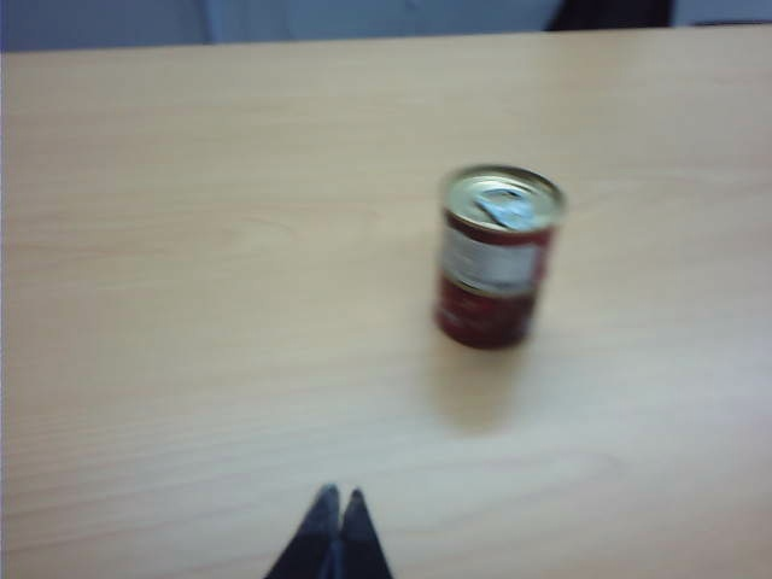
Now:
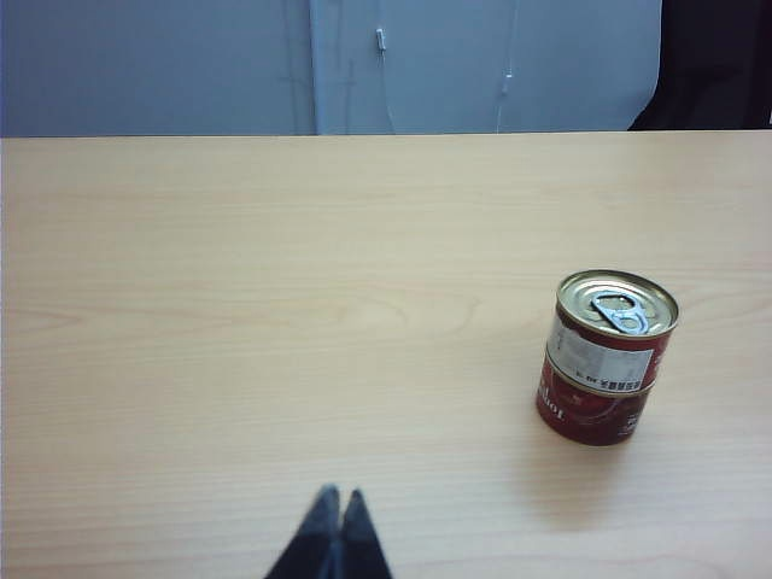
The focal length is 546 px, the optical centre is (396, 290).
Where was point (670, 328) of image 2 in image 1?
[556, 221]
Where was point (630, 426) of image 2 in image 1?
[523, 326]
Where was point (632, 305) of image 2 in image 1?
[516, 199]
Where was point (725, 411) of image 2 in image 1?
[619, 304]
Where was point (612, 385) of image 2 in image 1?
[500, 285]
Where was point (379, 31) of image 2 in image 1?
out of view
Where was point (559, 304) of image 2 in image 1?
[442, 203]
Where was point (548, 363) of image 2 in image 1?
[443, 270]
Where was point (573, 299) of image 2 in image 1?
[457, 197]
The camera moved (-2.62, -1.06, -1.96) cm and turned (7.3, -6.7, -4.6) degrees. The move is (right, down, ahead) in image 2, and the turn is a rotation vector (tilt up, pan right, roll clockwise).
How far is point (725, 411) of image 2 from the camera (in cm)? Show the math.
Same point in image 1: (619, 304)
Lens distortion: small
Corrected for the turn = (619, 304) rotated by (-7.3, 6.7, 4.6) degrees = (697, 399)
Disparity in x = 697 - 725 = -28 px
Pixels from centre = 697 - 396 = 301 px
Depth = (focal length × move right - pixels from centre × move ahead) / disparity = (546 × (-2.62) - 301 × (-1.96)) / (-28) = (-1430.52 - (-589.96)) / (-28) = -840.56 / (-28) = 30.0 cm
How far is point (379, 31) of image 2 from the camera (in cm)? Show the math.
Same point in image 1: out of view, so can't triangulate
Depth ≈ 178.4 cm
